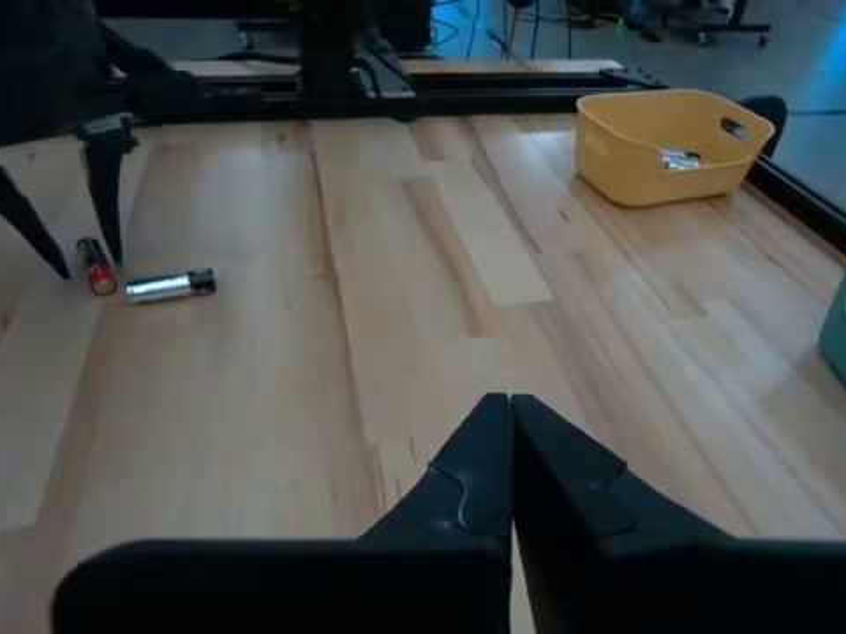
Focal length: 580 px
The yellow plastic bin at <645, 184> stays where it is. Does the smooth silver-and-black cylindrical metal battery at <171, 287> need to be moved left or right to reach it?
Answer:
Right.
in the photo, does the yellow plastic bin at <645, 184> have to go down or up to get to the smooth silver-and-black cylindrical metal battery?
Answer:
Down.
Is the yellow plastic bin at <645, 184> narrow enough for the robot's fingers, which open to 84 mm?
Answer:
No.
